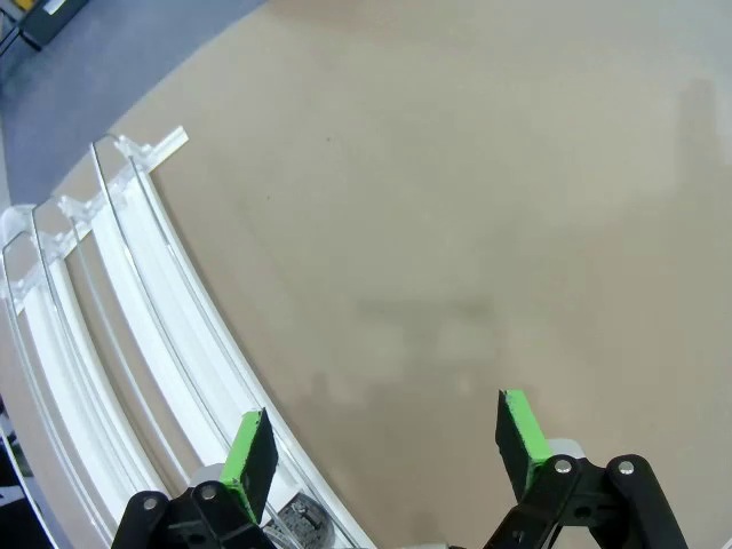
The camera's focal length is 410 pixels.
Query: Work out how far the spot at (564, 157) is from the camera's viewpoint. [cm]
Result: 24.3 cm
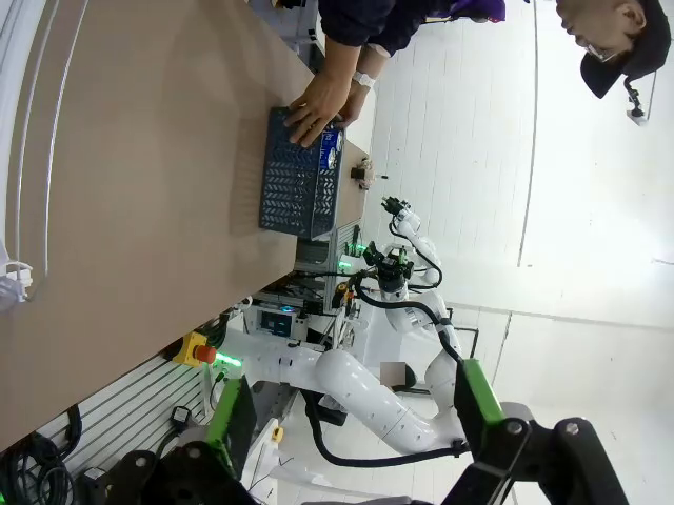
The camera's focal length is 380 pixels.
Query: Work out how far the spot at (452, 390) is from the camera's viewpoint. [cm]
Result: 98.4 cm
